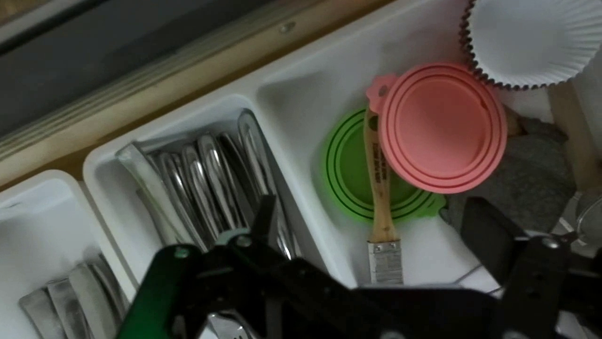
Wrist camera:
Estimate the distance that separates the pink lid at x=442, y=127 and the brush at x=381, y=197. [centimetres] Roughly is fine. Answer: 6 cm or so.
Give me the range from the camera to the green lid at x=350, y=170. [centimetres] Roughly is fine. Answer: Roughly 26 cm from the viewpoint.
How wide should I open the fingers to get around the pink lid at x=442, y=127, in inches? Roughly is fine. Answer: roughly 3 in
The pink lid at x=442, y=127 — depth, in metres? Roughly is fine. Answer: Maybe 0.23 m.
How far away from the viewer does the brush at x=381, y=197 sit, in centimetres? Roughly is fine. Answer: 25 cm.
